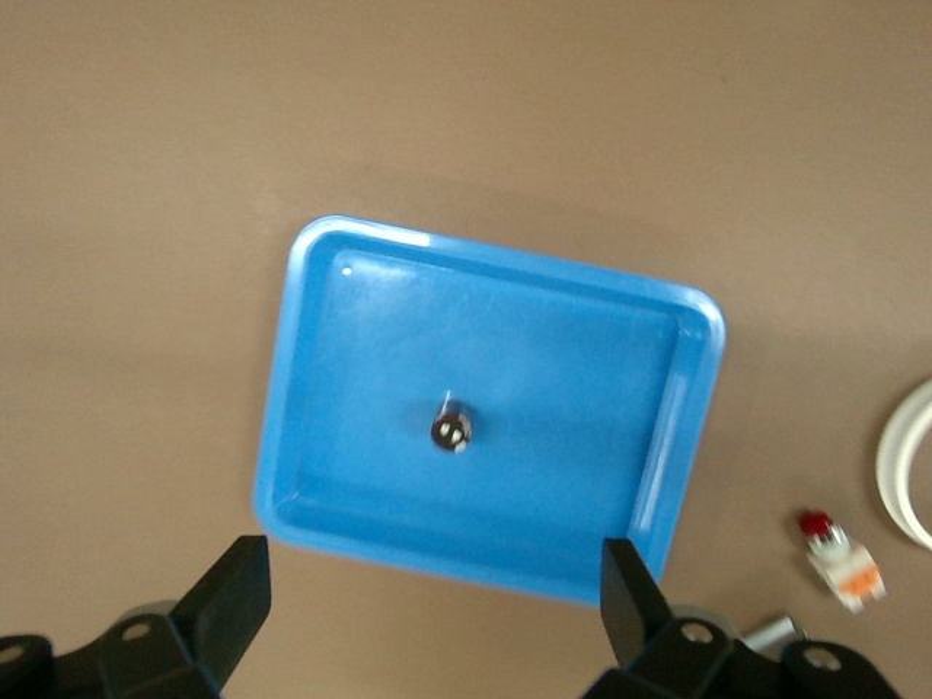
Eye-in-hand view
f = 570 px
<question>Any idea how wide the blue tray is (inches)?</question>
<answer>13.1 inches.</answer>
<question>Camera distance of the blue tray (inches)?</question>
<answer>18.0 inches.</answer>
